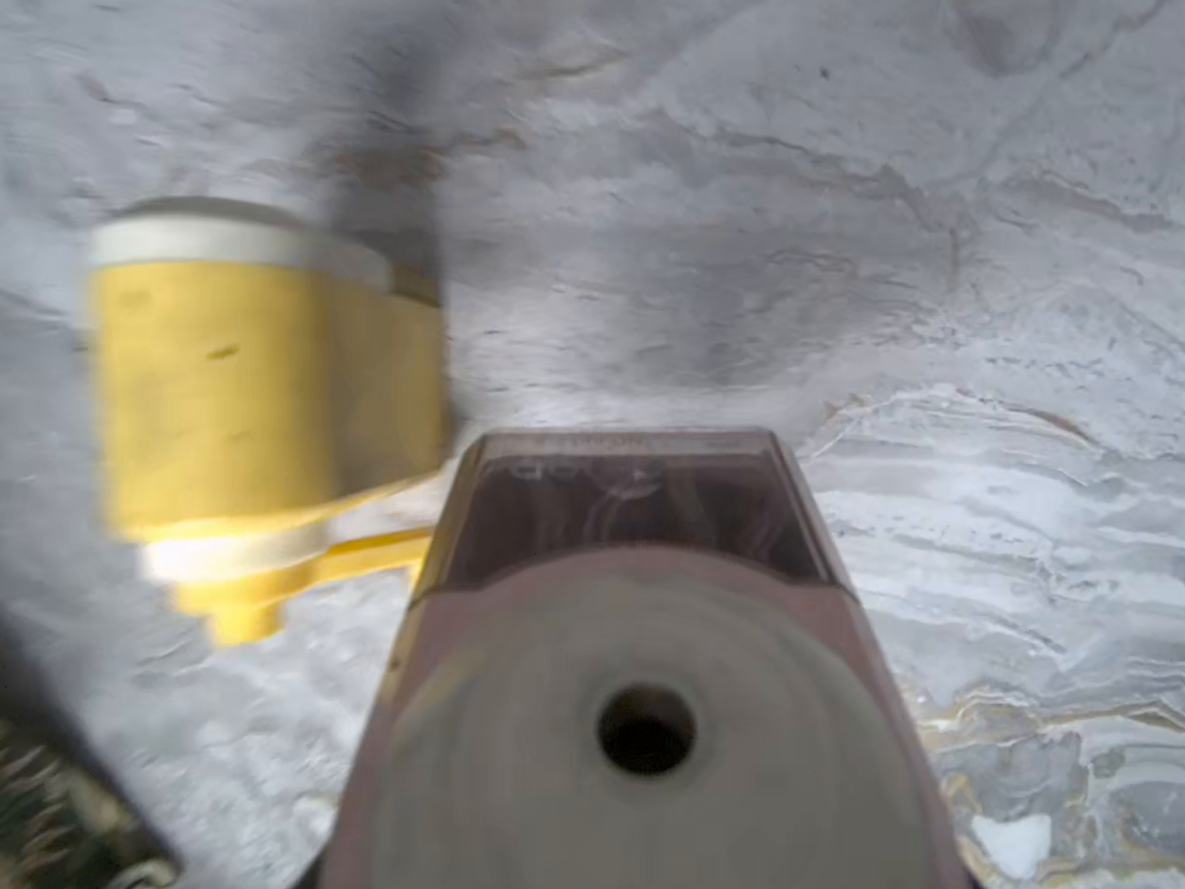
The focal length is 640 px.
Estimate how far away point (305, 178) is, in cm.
20.6
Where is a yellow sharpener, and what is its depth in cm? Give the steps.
Location: (269, 337)
Endpoints: (261, 206), (282, 603)
Span in pixels = √((282 − 261)² + (603 − 206)²) = 398 px
Real span ≈ 7.7 cm
Distance from the camera = focal length × real span ÷ span in pixels = 640 × 7.7 ÷ 398 = 12.4 cm
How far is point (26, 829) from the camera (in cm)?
19.7
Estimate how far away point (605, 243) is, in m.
0.196
